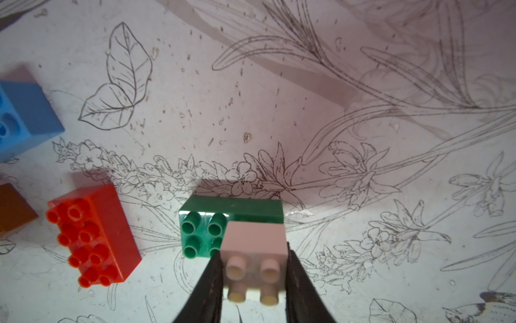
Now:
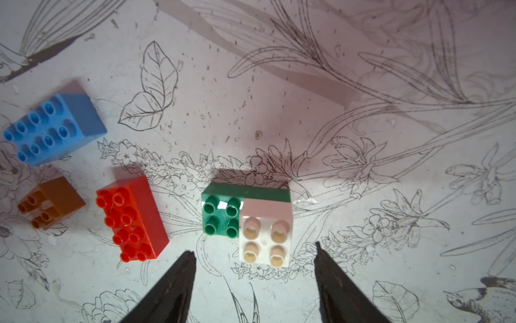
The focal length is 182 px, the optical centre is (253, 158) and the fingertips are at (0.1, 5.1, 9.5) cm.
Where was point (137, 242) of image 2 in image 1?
[99, 264]
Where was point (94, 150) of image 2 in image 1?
[48, 152]
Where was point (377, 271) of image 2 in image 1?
[374, 289]
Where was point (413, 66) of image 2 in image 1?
[420, 64]
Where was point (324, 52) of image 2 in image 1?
[323, 45]
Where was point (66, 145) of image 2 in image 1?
[7, 146]
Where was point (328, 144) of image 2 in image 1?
[325, 150]
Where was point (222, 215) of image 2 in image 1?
[204, 234]
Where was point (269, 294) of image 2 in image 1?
[257, 316]
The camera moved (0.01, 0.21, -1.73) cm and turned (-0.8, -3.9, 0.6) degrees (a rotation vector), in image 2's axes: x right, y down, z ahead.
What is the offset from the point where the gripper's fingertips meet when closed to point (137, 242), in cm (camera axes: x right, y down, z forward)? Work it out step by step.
In image 1: (99, 264)
Lens distortion: small
With the camera's turn undone = (99, 264) rotated by (0.8, 3.9, -0.6) degrees = (121, 257)
Parallax in x = 121 - 137 = -16 px
Pixels from centre = 121 - 253 = -132 px
Depth = (focal length × move right - pixels from centre × move ahead) / parallax = (182 × 0.01 - (-132) × (-1.73)) / (-16) = (1.82 - 228.36) / (-16) = -226.54 / (-16) = 14.2 cm
Right of the camera ≈ -9.1 cm
Down from the camera ≈ 6.1 cm
From the fingertips = (right, down, depth) - fingertips = (-9.1, 6.1, 14.2) - (0.1, 5.1, 9.5) = (-9.2, 1.0, 4.7) cm
Would the fingertips close on that exact spot? no
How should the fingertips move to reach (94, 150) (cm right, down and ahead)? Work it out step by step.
In image 1: (48, 152)
Lens distortion: small
With the camera's turn undone = (48, 152) rotated by (0.8, 3.9, -0.6) degrees = (74, 152)
Parallax in x = 74 - 94 = -20 px
Pixels from centre = 74 - 253 = -179 px
Depth = (focal length × move right - pixels from centre × move ahead) / parallax = (182 × 0.01 - (-179) × (-1.73)) / (-20) = (1.82 - 309.67) / (-20) = -307.85 / (-20) = 15.4 cm
Right of the camera ≈ -13.6 cm
Down from the camera ≈ -0.6 cm
From the fingertips = (right, down, depth) - fingertips = (-13.6, -0.6, 15.4) - (0.1, 5.1, 9.5) = (-13.7, -5.7, 5.9) cm
Would the fingertips close on that exact spot? no
